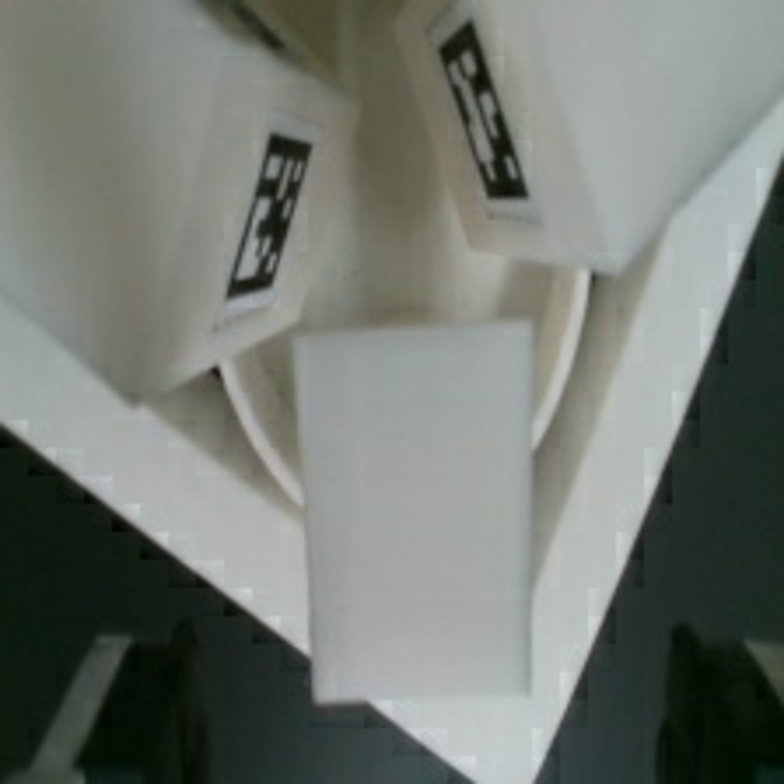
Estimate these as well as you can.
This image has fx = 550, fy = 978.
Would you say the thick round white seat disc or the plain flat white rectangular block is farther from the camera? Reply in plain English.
Of the thick round white seat disc and the plain flat white rectangular block, the one farther from the camera is the thick round white seat disc.

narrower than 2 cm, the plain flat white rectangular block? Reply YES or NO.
NO

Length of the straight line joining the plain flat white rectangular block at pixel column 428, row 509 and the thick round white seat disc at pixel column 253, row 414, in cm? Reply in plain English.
Taking depth into account, the plain flat white rectangular block and the thick round white seat disc are 7.4 cm apart.

